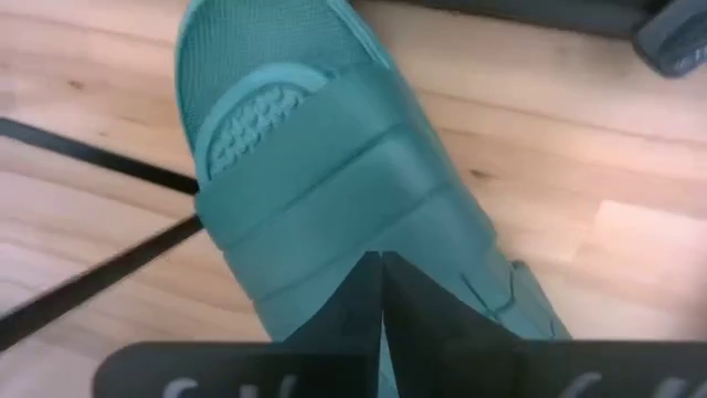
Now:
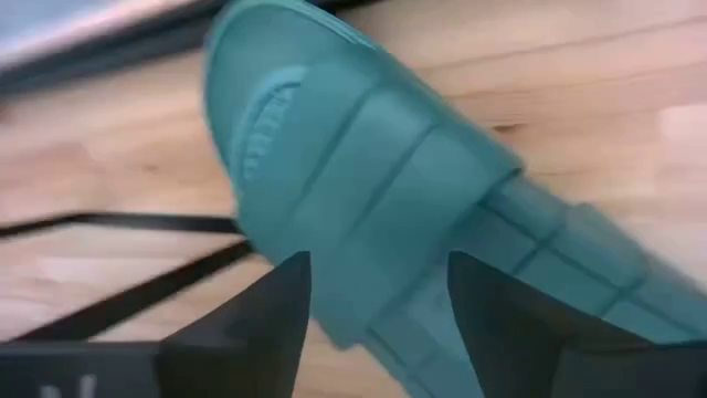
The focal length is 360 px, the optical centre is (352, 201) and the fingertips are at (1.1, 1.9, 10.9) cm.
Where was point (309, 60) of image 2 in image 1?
[326, 68]
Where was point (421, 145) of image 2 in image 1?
[424, 204]
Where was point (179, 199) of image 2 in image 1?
[107, 131]
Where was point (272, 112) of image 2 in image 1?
[264, 106]
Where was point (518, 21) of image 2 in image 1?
[523, 80]
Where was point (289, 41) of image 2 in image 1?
[305, 33]
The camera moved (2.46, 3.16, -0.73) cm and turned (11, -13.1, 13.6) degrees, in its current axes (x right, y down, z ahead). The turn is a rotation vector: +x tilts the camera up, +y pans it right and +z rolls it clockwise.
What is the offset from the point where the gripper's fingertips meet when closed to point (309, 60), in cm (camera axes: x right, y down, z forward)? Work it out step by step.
In image 1: (326, 68)
Lens distortion: small
With the camera's turn undone = (326, 68) rotated by (-11, 13.1, -13.6) degrees = (386, 141)
Parallax in y = 141 − 60 = 81 px
Pixels from centre = 141 − 201 = -60 px
Depth = (focal length × move down − pixels from centre × move ahead) ÷ parallax = (360 × 3.16 − (-60) × (-0.73)) ÷ 81 = (1137.6 − 43.8) ÷ 81 = 1093.8 ÷ 81 = 13.5 cm
Right of the camera = (x − centre x) × depth ÷ focal length = (309 − 352) × 13.5 ÷ 360 = -1.6 cm
Down from the camera = (y − centre y) × depth ÷ focal length = (60 − 201) × 13.5 ÷ 360 = -5.3 cm
From the fingertips = (right, down, depth) − fingertips = (-1.6, -5.3, 13.5) − (1.1, 1.9, 10.9) = (-2.7, -7.2, 2.6) cm
Between the fingers? no
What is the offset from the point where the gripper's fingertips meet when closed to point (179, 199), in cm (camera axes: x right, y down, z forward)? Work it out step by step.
In image 1: (107, 131)
Lens distortion: small
With the camera's turn undone = (107, 131) rotated by (-11, 13.1, -13.6) degrees = (213, 248)
Parallax in y = 248 − 199 = 49 px
Pixels from centre = 248 − 201 = 47 px
Depth = (focal length × move down − pixels from centre × move ahead) ÷ parallax = (360 × 3.16 − 47 × (-0.73)) ÷ 49 = (1137.6 − (-34.31)) ÷ 49 = 1171.91 ÷ 49 = 23.9 cm
Right of the camera = (x − centre x) × depth ÷ focal length = (179 − 352) × 23.9 ÷ 360 = -11.5 cm
Down from the camera = (y − centre y) × depth ÷ focal length = (199 − 201) × 23.9 ÷ 360 = -0.1 cm
From the fingertips = (right, down, depth) − fingertips = (-11.5, -0.1, 23.9) − (1.1, 1.9, 10.9) = (-12.6, -2.0, 13.0) cm
Between the fingers? no
